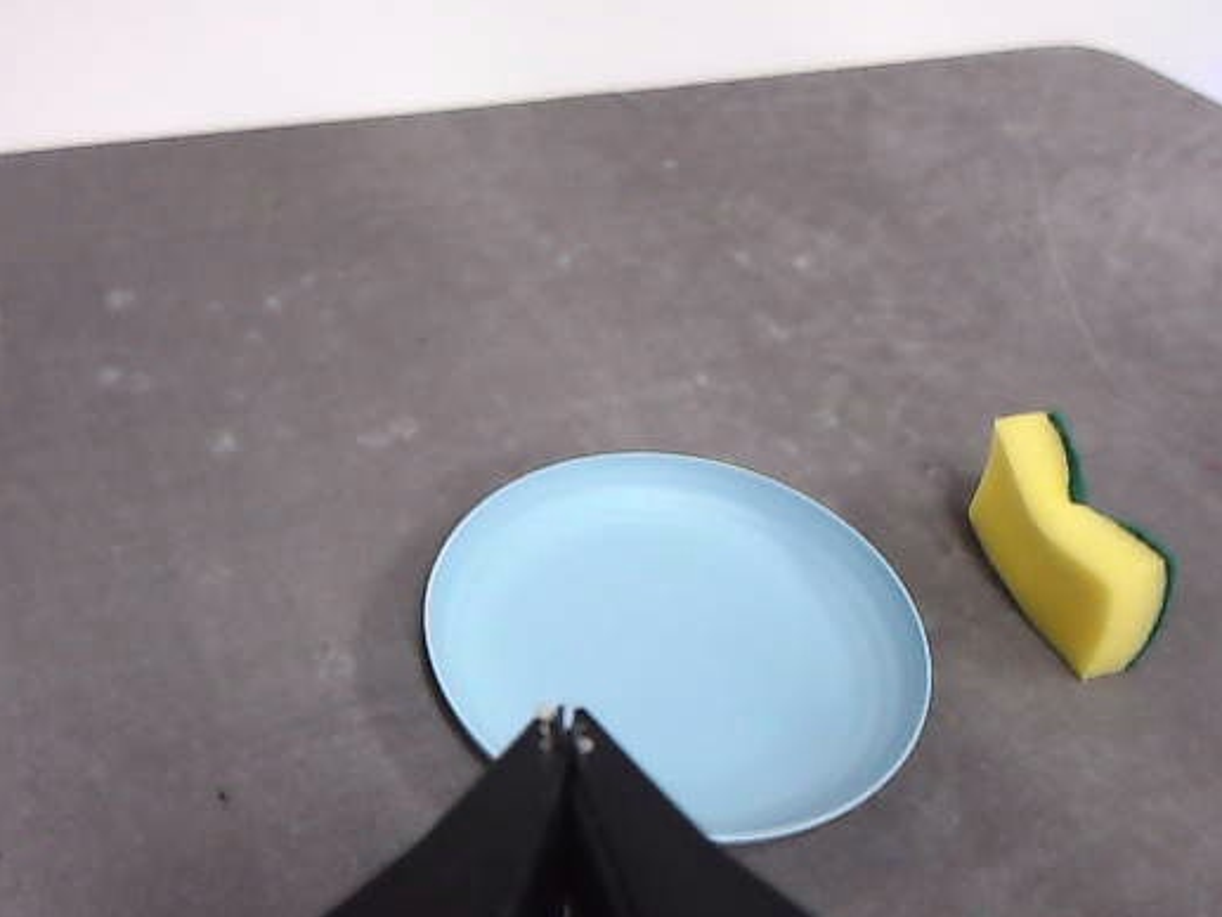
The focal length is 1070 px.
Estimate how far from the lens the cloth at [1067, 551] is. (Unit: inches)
Approximately 17.2in.
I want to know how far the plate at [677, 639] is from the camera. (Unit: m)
Approximately 0.446m.
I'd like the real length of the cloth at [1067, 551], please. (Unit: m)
Approximately 0.105m.
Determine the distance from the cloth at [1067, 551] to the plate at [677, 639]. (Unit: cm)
Approximately 16.1cm.
